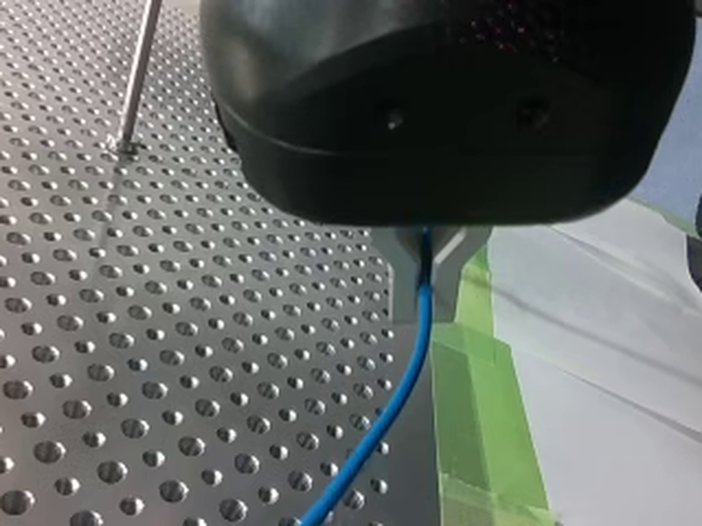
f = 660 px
So how far away from us is the spot at pixel (115, 303) in this picture, in centimeters? Digits only. Answer: 27.7
Depth-wise, how much farther is the spot at pixel (323, 378) than the spot at pixel (268, 432), in centimeters? Digits only. Answer: 4.2
Report the point-to-point distance between the spot at pixel (268, 432) and the spot at pixel (549, 378). (in centimeters) Digits only. Answer: 18.0
